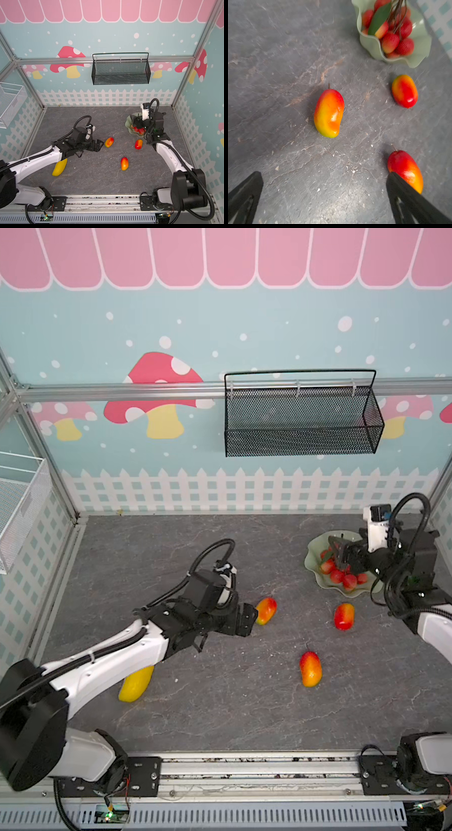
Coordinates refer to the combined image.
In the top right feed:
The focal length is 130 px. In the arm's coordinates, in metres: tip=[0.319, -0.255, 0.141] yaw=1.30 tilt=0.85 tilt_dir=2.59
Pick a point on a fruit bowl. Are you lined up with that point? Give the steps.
Fruit bowl: at (372, 48)
Spot straight below the gripper: (299, 167)
Gap right in the picture ≈ 0.152 m
Gap up in the picture ≈ 0.238 m
Picture right, in the arm's axes = (cos(yaw), sin(yaw)) = (cos(1.30), sin(1.30)) = (0.267, 0.964)
Picture up, in the arm's axes = (-sin(yaw), cos(yaw)) = (-0.964, 0.267)
Move = gap right * picture right + gap up * picture up = 0.152 * (0.267, 0.964) + 0.238 * (-0.964, 0.267) = (-0.189, 0.210) m
Goal = tip + move = (0.319, -0.255) + (-0.189, 0.210) = (0.130, -0.045) m
Length of the move = sqrt((-0.189)^2 + 0.210^2) = 0.283 m
Lined up (within 0.02 m)? 0.283 >= 0.02, so no
